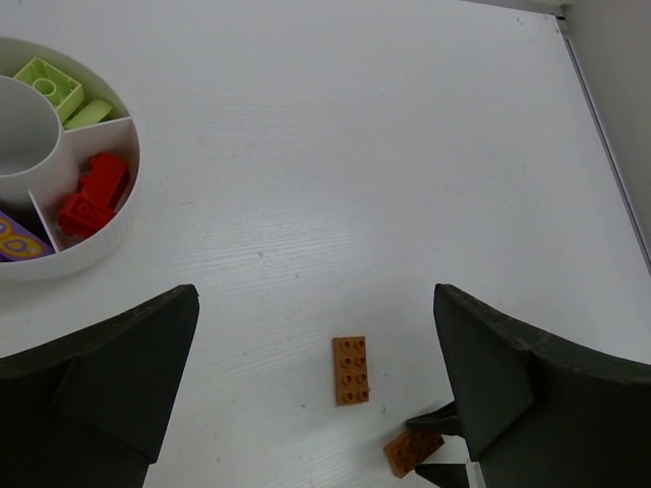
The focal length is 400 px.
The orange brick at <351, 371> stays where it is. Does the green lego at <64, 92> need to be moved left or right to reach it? right
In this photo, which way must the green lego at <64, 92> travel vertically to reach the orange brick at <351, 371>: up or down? down
